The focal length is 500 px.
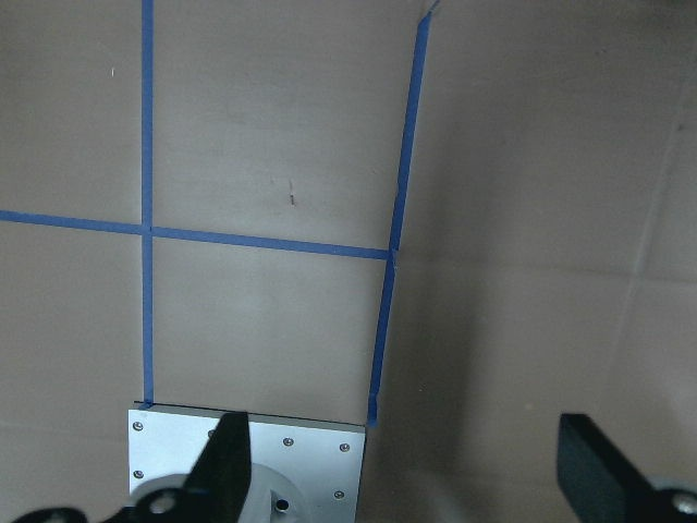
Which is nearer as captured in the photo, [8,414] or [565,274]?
[565,274]

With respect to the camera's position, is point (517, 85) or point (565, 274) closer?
point (517, 85)

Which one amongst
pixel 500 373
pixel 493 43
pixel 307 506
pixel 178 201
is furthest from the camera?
pixel 307 506

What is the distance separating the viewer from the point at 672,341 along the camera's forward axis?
0.514 m

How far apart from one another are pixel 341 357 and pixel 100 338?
0.250m

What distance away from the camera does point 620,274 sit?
496 mm

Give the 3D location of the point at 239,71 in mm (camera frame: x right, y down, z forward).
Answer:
(-101, -172, 453)

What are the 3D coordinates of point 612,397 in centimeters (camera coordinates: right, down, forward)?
(27.5, 14.1, 53.1)

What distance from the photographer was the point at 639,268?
49.5 cm

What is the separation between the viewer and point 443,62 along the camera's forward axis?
448mm

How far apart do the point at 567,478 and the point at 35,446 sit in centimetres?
60.2

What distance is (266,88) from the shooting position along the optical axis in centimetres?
45.7

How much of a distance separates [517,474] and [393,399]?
0.166 metres

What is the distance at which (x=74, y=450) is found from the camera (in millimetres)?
558

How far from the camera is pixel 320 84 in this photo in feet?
1.492

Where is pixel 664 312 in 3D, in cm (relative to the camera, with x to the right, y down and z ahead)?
(31.4, 4.9, 50.6)

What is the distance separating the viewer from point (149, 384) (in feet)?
1.755

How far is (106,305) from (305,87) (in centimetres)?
29.5

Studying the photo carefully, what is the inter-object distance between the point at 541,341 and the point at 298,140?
31.5 cm

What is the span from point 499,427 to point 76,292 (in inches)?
18.18

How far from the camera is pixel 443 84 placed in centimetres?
45.3

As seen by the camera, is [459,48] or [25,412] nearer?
[459,48]

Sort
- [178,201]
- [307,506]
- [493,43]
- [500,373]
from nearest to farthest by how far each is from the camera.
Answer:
1. [493,43]
2. [178,201]
3. [500,373]
4. [307,506]
